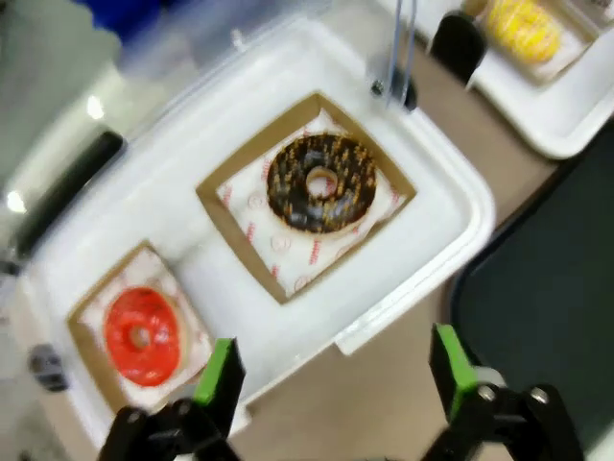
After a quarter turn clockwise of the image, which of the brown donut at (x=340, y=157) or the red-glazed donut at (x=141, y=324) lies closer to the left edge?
the red-glazed donut
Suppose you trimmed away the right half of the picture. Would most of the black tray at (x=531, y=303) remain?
no
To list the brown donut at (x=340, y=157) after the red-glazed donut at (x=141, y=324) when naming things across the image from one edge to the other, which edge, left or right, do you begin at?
left
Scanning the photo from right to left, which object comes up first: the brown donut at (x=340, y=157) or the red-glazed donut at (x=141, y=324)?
the brown donut
